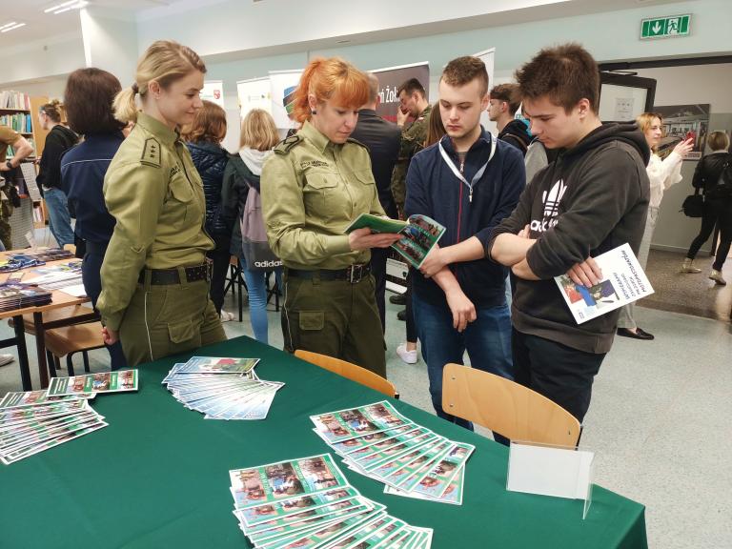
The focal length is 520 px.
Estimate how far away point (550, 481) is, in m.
1.022
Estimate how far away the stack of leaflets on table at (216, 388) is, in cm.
145.6
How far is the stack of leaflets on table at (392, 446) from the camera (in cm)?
117.0
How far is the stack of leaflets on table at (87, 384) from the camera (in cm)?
146.8
